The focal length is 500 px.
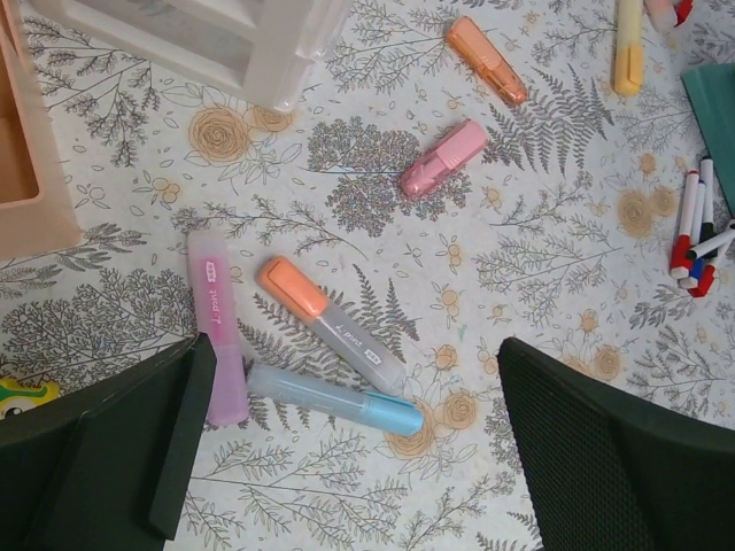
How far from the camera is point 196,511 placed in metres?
0.288

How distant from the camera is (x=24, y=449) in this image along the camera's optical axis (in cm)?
6.6

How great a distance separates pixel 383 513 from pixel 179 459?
24.3 cm

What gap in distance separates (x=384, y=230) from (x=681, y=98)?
367 millimetres

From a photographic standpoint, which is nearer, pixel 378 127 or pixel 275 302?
pixel 275 302

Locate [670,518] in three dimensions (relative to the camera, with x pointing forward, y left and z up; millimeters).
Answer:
(66, -41, -33)

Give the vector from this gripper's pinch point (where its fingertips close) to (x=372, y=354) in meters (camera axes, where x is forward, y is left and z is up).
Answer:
(0.177, -0.008, -0.032)

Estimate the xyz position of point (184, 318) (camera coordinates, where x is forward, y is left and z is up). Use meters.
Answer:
(0.302, 0.113, -0.027)

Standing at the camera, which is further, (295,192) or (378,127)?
(378,127)

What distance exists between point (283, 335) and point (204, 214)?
0.306ft

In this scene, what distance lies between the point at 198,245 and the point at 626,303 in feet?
1.173

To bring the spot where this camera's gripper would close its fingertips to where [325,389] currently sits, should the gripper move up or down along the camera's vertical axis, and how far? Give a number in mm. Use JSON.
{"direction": "down", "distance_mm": 51}

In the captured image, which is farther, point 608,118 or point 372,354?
point 608,118

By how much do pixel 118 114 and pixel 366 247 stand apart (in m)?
0.182

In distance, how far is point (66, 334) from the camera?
0.912 ft

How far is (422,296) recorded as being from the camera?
0.362 m

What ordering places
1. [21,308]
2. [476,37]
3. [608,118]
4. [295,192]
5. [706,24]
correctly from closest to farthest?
[21,308] < [295,192] < [476,37] < [608,118] < [706,24]

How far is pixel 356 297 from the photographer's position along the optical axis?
0.344m

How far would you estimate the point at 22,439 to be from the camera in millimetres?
70

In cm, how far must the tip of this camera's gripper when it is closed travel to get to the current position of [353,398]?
17.2

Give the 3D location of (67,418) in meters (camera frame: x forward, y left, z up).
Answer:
(0.082, 0.051, -0.024)

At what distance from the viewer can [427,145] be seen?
0.385 metres

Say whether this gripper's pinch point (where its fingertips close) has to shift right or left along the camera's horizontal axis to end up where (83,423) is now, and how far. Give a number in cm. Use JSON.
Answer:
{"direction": "left", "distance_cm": 4.3}

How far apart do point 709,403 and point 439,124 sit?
352 millimetres

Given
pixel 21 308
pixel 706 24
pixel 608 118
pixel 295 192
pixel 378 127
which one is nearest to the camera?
pixel 21 308

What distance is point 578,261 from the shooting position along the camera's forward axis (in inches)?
16.52

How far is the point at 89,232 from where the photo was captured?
0.291 m
